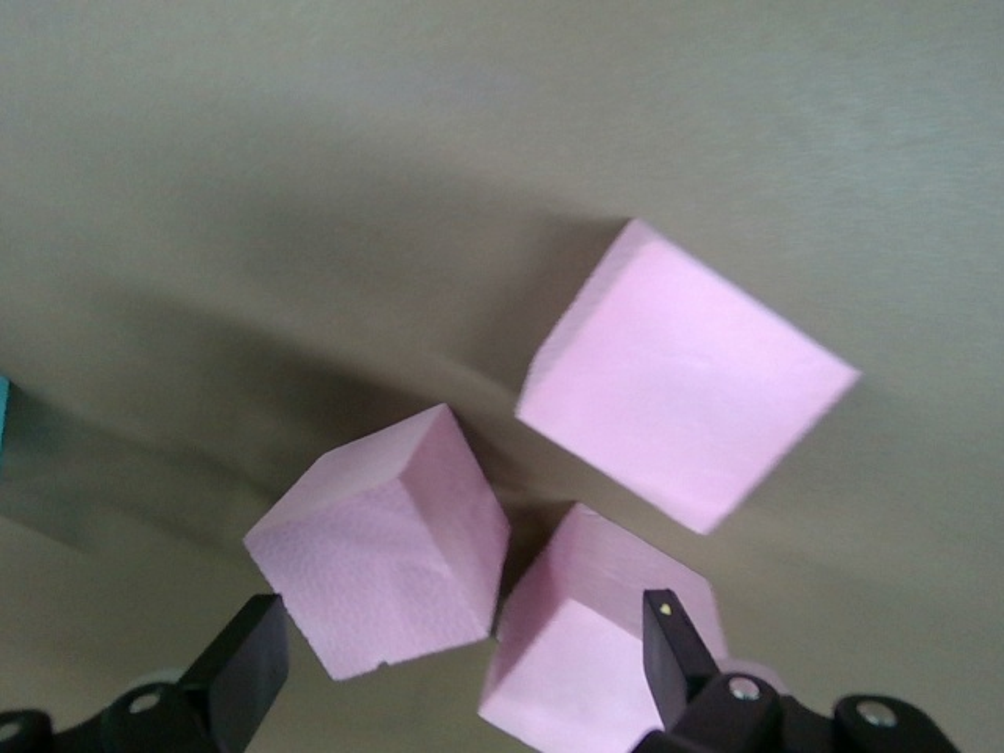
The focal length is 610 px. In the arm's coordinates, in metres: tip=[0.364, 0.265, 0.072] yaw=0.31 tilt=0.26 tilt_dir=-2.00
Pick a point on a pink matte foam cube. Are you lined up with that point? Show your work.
Pink matte foam cube: at (567, 689)
Spot straight below the gripper: (510, 473)
Error right in the image ≈ 0.027 m
Error up in the image ≈ -0.043 m
Image right, in the arm's axes = (cos(yaw), sin(yaw)) = (cos(0.31), sin(0.31)) = (0.952, 0.305)
Image up, in the arm's axes = (-sin(yaw), cos(yaw)) = (-0.305, 0.952)
Move = error right × image right + error up × image up = 0.027 × (0.952, 0.305) + (-0.043) × (-0.305, 0.952) = (0.039, -0.033) m
Goal = tip + move = (0.364, 0.265) + (0.039, -0.033) = (0.403, 0.232) m
Distance to move = √(0.039² + (-0.033)²) = 0.051 m
Lined up (within 0.02 m)? 0.051 ≥ 0.02, so no
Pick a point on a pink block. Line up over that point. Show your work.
Pink block: at (381, 549)
Spot straight below the gripper: (510, 473)
Error right in the image ≈ -0.028 m
Error up in the image ≈ 0.005 m, after correcting for the viewing angle (in raw pixels, the point is below the landing spot)
Image right, in the arm's axes = (cos(yaw), sin(yaw)) = (cos(0.31), sin(0.31)) = (0.952, 0.305)
Image up, in the arm's axes = (-sin(yaw), cos(yaw)) = (-0.305, 0.952)
Move = error right × image right + error up × image up = -0.028 × (0.952, 0.305) + 0.005 × (-0.305, 0.952) = (-0.028, -0.004) m
Goal = tip + move = (0.364, 0.265) + (-0.028, -0.004) = (0.336, 0.261) m
Distance to move = √((-0.028)² + (-0.004)²) = 0.028 m
Lined up already (within 0.02 m)? 0.028 ≥ 0.02, so no
